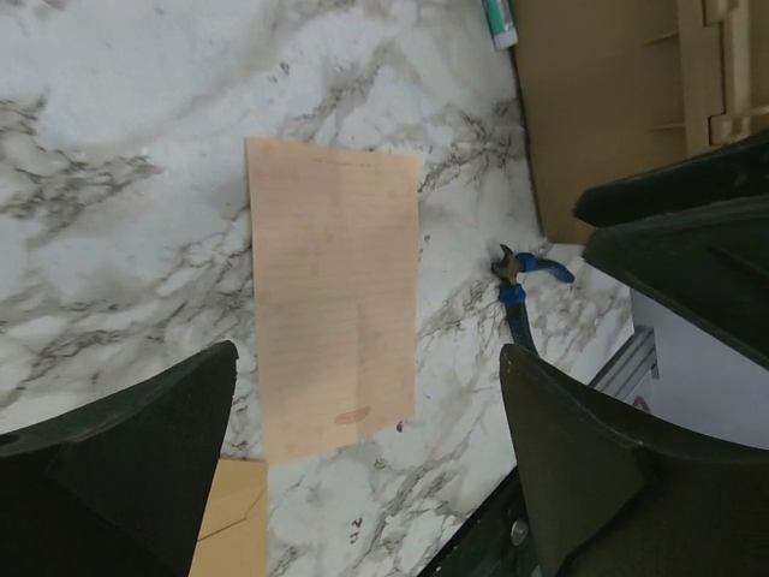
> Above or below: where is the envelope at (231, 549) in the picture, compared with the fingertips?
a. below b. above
a
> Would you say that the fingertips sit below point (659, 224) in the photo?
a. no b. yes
b
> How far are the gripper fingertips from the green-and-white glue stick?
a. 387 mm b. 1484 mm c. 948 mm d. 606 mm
a
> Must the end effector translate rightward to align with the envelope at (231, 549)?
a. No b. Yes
a
